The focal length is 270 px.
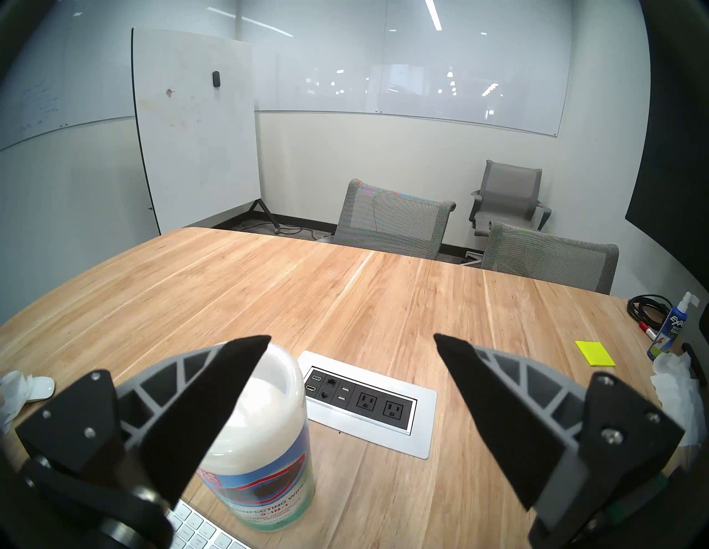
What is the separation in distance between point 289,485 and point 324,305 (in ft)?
1.438

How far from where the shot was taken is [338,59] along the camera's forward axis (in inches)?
85.62

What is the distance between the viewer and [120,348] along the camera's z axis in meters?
0.461

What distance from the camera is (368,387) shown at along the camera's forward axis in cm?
43.9

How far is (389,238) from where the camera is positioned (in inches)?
39.58

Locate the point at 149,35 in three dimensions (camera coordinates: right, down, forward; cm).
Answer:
(-129.4, -150.0, 128.2)

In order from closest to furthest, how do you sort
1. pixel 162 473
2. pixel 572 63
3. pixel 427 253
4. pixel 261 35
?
pixel 162 473 < pixel 427 253 < pixel 572 63 < pixel 261 35

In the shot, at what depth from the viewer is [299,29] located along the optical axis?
2.137m

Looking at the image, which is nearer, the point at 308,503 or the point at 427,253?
the point at 308,503

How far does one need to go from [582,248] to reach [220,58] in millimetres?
2674

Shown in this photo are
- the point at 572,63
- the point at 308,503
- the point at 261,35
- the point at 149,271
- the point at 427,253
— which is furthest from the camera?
the point at 261,35

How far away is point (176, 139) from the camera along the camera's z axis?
1.796 metres

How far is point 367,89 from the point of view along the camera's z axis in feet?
7.286

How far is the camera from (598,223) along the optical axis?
5.288ft

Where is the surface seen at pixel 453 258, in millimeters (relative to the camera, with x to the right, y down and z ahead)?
(1000, -102, 2574)

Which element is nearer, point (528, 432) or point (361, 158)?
point (528, 432)

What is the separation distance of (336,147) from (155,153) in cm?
153.9

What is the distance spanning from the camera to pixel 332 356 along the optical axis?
1.624 feet

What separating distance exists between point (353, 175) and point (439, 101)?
997 millimetres

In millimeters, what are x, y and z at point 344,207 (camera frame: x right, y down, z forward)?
(-27, -261, 1129)

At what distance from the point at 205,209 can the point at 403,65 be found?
2.077 metres

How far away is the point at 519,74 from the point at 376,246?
1.996 m

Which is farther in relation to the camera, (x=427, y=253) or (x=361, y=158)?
(x=361, y=158)
